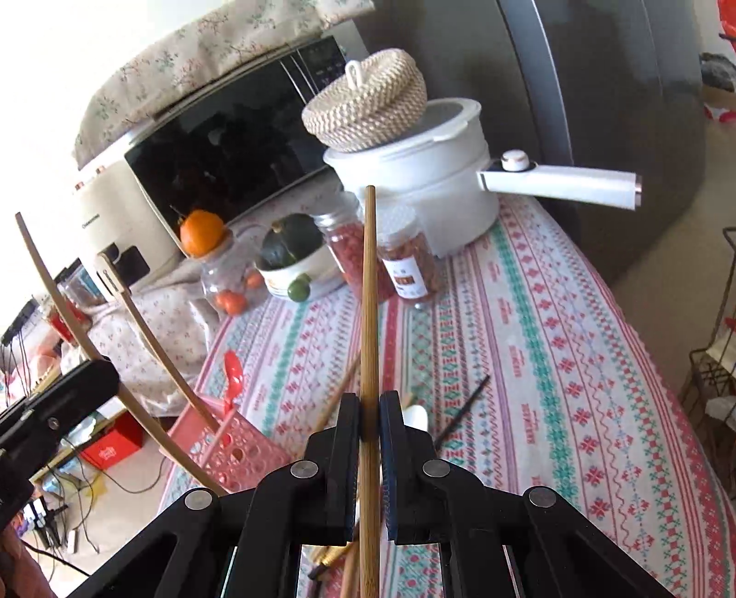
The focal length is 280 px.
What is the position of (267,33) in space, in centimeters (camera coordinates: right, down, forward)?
(-17.4, -47.1, 41.8)

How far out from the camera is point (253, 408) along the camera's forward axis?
1.314 ft

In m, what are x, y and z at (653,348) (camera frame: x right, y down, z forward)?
(0.580, 0.081, 0.510)

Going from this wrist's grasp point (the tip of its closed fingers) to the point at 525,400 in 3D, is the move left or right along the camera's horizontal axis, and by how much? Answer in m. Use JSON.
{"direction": "right", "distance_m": 0.139}

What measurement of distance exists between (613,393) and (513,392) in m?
0.097

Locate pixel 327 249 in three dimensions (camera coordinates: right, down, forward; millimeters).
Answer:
(-59, -84, 469)

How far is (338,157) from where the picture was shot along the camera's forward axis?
16.29 inches

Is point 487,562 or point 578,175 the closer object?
point 487,562

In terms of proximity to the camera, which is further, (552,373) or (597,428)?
(552,373)

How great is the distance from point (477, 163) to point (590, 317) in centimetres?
23.4

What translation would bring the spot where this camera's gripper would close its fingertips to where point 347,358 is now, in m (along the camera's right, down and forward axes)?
(-0.028, 0.022, 0.277)

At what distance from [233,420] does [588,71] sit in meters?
0.664

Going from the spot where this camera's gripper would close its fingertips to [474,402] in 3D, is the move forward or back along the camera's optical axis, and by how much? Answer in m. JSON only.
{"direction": "forward", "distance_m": 0.169}

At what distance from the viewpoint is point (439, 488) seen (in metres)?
0.066

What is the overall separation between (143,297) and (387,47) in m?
0.802

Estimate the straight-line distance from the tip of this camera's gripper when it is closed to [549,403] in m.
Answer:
0.212

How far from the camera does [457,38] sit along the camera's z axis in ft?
1.471

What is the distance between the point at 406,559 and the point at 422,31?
806 mm

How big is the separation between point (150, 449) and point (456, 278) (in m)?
1.036

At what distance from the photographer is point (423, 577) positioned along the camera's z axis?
0.644 ft

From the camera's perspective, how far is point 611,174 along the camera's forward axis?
28.6 cm

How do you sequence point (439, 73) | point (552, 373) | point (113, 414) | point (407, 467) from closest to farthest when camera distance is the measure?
point (407, 467) < point (552, 373) < point (439, 73) < point (113, 414)

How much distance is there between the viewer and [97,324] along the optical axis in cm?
61.8

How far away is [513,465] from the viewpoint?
23.9cm

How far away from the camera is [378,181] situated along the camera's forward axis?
39.3 centimetres

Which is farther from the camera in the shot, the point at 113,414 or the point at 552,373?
the point at 113,414

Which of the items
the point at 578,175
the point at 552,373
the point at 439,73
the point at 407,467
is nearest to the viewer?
the point at 407,467
